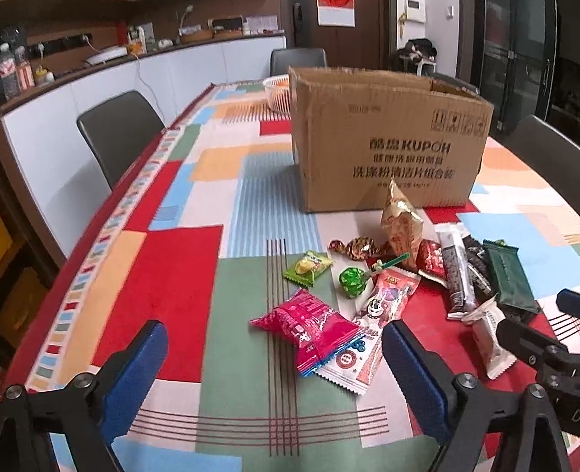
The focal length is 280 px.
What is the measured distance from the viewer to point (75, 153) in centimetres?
83.1

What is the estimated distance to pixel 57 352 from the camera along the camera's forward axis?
181mm

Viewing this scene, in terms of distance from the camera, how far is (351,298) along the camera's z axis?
239mm

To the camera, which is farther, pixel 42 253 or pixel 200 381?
pixel 42 253

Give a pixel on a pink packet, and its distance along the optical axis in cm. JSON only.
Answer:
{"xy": [310, 328], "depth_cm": 18.4}

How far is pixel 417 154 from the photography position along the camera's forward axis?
0.28 metres

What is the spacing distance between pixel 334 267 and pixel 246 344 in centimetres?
11.1

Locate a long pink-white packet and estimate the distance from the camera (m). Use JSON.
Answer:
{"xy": [370, 323], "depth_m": 0.207}

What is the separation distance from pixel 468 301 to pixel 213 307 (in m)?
0.23

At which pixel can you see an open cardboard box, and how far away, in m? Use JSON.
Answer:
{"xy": [388, 139], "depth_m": 0.272}

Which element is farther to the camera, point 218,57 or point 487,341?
point 218,57

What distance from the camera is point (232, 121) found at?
63.0 centimetres

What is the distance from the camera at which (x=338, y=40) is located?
207.1cm

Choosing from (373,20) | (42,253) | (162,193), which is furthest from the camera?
(373,20)

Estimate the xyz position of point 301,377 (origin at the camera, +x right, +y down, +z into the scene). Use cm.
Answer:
(0.9, 10.1, 18.5)

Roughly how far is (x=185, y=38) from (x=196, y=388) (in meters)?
2.33

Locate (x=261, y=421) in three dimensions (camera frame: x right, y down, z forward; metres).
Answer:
(-0.018, 0.124, 0.159)

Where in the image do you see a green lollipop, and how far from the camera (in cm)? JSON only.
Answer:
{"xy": [351, 279], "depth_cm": 23.0}

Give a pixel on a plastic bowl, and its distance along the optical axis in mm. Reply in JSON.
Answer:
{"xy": [278, 91], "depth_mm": 621}

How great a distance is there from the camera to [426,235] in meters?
0.30

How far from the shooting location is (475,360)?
180 mm

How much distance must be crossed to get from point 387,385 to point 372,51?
9.077 ft
